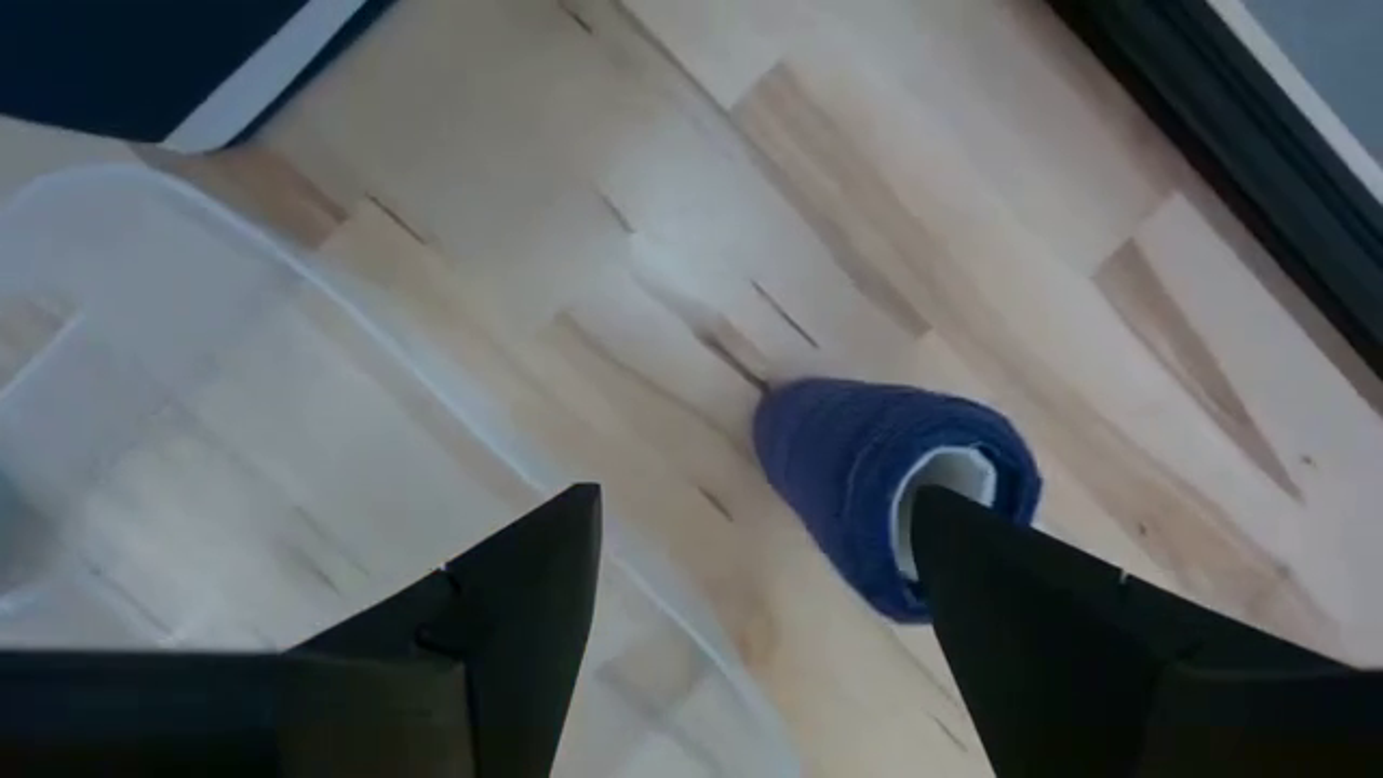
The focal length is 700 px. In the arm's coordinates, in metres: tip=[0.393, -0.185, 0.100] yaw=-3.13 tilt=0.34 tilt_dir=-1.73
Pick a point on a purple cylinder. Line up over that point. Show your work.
Purple cylinder: at (887, 487)
Spot straight below the gripper: (707, 444)
Offset right in the picture ≈ 0.021 m
Offset up in the picture ≈ 0.003 m
Picture right, in the arm's axes = (cos(yaw), sin(yaw)) = (cos(-3.13), sin(-3.13)) = (-1.000, -0.012)
Picture up, in the arm's axes = (-sin(yaw), cos(yaw)) = (0.012, -1.000)
Move = offset right × picture right + offset up × picture up = 0.021 × (-1.000, -0.012) + 0.003 × (0.012, -1.000) = (-0.021, -0.003) m
Target = tip + move = (0.393, -0.185) + (-0.021, -0.003) = (0.372, -0.188) m
Length of the move = √((-0.021)² + (-0.003)²) = 0.021 m
Lined up to begin with (within 0.02 m)? 0.021 ≥ 0.02, so no
